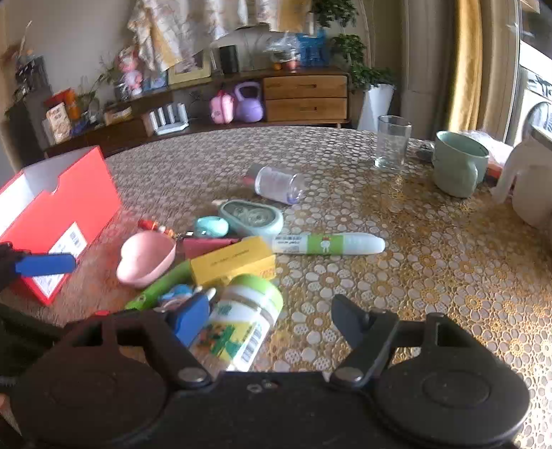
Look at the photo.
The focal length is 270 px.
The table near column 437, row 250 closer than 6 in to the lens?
No
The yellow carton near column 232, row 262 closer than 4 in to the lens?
No
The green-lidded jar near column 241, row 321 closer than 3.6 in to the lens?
No
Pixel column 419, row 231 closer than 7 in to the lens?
No
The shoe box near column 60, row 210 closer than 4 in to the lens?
No
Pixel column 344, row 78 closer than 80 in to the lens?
Yes
